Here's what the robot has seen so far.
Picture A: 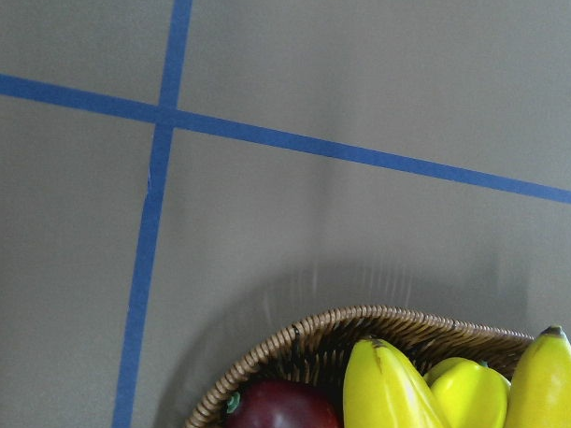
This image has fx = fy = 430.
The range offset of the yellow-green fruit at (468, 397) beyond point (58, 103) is 34 millimetres.
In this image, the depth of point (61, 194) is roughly 227 millimetres.
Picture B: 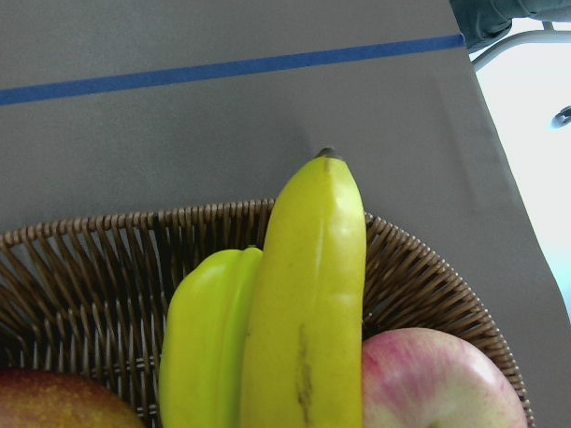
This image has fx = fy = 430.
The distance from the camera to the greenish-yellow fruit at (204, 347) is 169 millimetres.
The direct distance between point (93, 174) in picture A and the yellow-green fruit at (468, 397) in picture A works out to 251 millimetres.
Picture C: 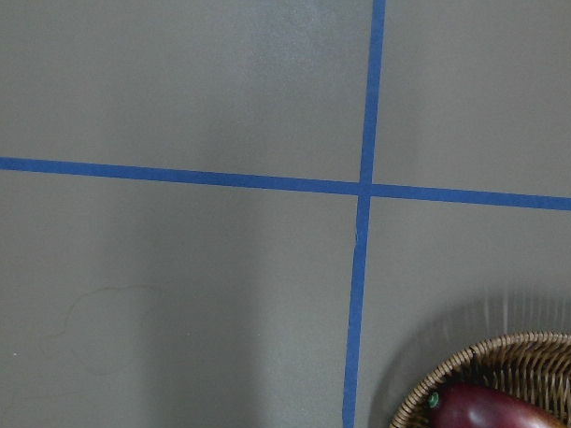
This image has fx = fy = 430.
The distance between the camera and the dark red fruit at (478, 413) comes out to 285 millimetres.
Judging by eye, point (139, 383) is 343 millimetres from the camera.
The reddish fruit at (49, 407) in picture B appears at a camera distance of 162 millimetres.
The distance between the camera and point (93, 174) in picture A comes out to 232 millimetres.
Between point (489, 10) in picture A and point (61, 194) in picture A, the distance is 314 millimetres.
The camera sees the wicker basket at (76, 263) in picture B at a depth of 207 millimetres.
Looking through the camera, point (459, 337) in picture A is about 269 millimetres away.
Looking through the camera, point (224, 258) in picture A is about 259 millimetres away.
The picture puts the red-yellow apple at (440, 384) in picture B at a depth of 165 millimetres.
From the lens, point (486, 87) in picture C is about 339 millimetres away.
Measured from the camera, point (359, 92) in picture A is 283 millimetres away.
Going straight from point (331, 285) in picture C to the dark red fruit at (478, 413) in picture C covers 131 millimetres.
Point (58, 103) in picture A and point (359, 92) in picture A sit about 179 millimetres from each other.
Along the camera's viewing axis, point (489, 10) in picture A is 315 millimetres out.
